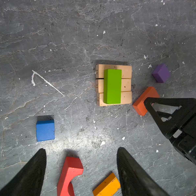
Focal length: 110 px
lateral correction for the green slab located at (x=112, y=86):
right
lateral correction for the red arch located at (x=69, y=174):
left
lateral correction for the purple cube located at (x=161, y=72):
right
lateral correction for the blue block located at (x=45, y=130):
left
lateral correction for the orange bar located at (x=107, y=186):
right
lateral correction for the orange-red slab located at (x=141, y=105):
right
